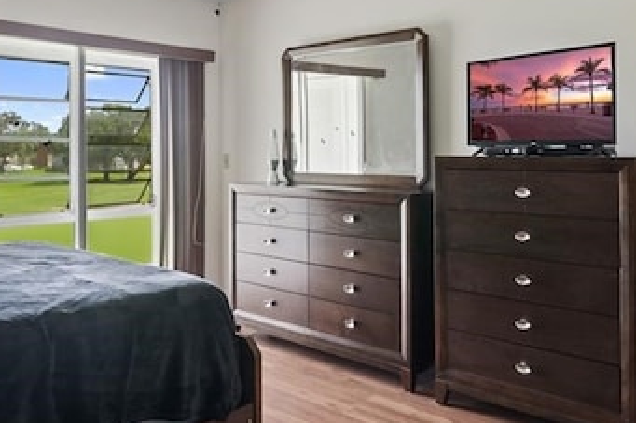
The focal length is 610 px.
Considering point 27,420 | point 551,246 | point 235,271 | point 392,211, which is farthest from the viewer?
point 235,271

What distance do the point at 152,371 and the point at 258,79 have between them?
2.98 metres

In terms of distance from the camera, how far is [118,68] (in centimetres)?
416

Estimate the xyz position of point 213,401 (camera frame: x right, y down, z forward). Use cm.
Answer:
(-38, 67, 219)

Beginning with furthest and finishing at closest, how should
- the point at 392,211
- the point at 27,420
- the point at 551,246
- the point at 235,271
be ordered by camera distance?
the point at 235,271, the point at 392,211, the point at 551,246, the point at 27,420

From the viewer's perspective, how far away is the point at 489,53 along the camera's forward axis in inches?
136

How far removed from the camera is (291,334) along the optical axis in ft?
12.7

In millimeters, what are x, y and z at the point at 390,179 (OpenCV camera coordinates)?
(433, -203, 3816)

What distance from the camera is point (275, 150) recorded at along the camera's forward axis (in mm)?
4296

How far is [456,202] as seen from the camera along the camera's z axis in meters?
3.10

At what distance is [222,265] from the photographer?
4868mm

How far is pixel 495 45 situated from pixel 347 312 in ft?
5.60

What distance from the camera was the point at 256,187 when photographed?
395 cm

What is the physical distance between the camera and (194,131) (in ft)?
14.8

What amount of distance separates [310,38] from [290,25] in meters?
0.22

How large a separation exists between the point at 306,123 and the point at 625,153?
1.95 m

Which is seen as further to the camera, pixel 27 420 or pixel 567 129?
pixel 567 129

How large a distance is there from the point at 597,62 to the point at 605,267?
977 millimetres

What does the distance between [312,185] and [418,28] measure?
122cm

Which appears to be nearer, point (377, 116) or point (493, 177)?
point (493, 177)

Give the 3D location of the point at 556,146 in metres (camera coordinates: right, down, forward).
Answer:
(1.13, -0.32, 3.05)

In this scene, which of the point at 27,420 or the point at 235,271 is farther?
the point at 235,271

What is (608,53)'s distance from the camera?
2.95 meters
